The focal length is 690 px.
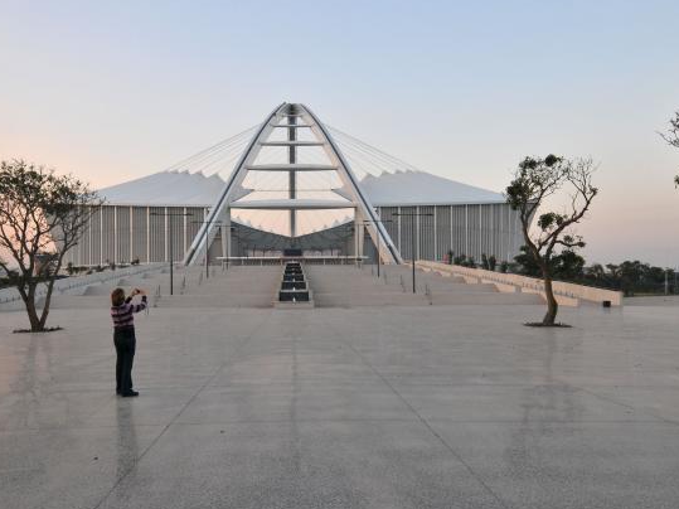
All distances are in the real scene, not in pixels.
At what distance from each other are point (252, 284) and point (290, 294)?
8.56 metres

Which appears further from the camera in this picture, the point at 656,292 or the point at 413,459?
the point at 656,292

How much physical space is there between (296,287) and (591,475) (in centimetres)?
3390

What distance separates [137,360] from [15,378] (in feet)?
8.29

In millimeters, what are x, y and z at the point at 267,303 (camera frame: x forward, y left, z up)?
(35990, 3758, -2534)

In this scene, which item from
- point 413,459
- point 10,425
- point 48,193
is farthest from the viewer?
point 48,193

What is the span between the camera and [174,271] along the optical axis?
2136 inches

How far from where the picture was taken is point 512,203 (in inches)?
938

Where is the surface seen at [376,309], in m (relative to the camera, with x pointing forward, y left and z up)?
(31.44, -1.63, -2.49)

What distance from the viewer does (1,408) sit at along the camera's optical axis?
769 centimetres

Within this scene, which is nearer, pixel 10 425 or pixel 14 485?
pixel 14 485

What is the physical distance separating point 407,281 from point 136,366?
36.3 m

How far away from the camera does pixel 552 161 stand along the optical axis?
22.5 meters

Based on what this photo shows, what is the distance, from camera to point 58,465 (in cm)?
531

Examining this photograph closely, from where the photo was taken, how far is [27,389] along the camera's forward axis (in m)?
9.07

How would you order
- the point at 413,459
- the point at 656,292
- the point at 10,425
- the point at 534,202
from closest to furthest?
the point at 413,459 → the point at 10,425 → the point at 534,202 → the point at 656,292

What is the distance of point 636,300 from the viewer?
152 feet

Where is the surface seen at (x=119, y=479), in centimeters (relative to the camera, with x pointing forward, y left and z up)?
(496, 161, -164)

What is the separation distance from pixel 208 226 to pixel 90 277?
29.7 m

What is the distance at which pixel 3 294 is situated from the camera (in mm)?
36137

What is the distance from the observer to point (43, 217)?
22.6 metres

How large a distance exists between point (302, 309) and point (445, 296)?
9541 millimetres

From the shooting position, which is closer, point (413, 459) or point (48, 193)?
point (413, 459)
